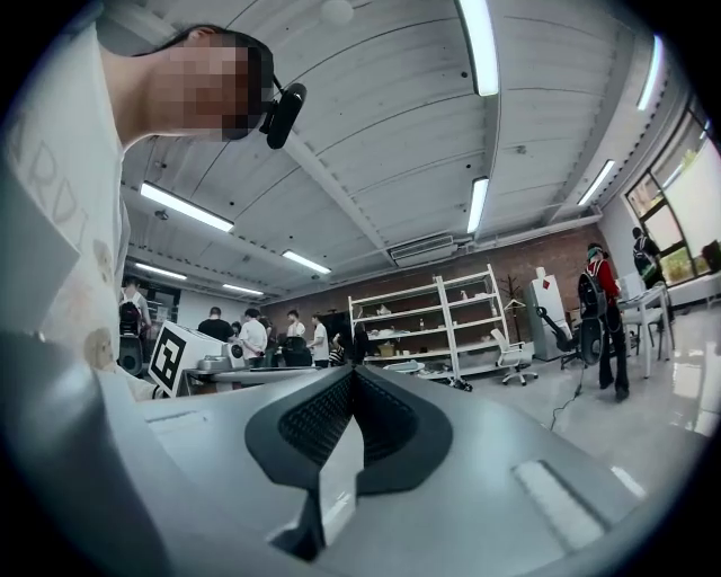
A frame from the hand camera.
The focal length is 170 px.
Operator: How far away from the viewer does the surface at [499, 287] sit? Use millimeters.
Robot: 3020 mm
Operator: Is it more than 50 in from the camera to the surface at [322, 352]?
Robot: yes
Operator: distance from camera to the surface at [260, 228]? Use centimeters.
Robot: 256.5 cm
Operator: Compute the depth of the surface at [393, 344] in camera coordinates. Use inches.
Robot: 138.4 in
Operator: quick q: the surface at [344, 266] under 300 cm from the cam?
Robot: no
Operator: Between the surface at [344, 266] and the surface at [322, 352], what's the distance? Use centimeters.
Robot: 226.2 cm
